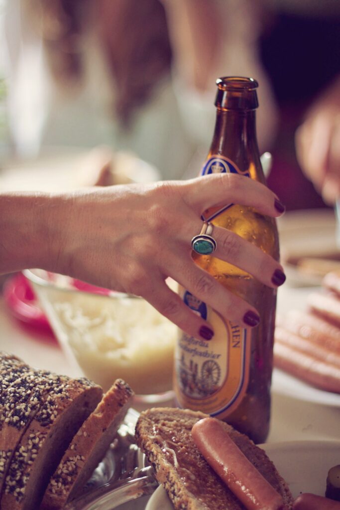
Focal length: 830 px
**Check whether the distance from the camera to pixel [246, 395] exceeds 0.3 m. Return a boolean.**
True

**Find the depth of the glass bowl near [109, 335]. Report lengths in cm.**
66.9 cm

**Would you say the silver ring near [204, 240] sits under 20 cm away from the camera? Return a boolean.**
False

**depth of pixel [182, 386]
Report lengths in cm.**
60.3 cm

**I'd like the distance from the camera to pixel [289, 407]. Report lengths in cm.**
66.9 cm

